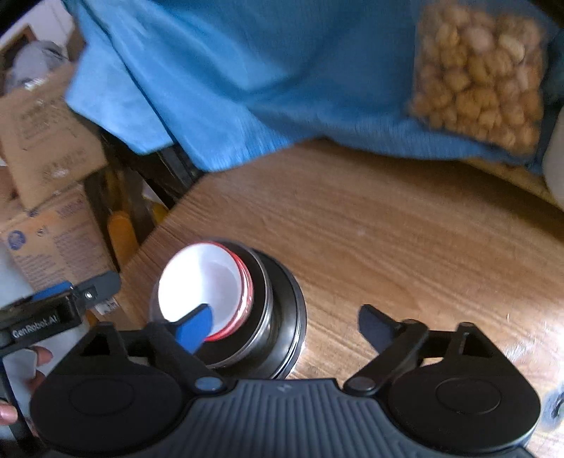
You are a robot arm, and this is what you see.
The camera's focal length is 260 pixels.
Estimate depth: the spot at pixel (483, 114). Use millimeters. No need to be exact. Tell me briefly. The depth of the spot at pixel (483, 114) is 178mm.
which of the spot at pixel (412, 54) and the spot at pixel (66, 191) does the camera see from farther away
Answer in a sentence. Of the two, the spot at pixel (412, 54) and the spot at pixel (66, 191), the farther is the spot at pixel (66, 191).
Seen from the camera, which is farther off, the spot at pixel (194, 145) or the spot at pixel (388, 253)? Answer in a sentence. Depth comparison of the spot at pixel (194, 145) and the spot at pixel (388, 253): the farther is the spot at pixel (194, 145).
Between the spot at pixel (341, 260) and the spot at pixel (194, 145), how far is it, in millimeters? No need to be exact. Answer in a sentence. In the real scene, the spot at pixel (194, 145) and the spot at pixel (341, 260) are separated by 271mm, point to point.
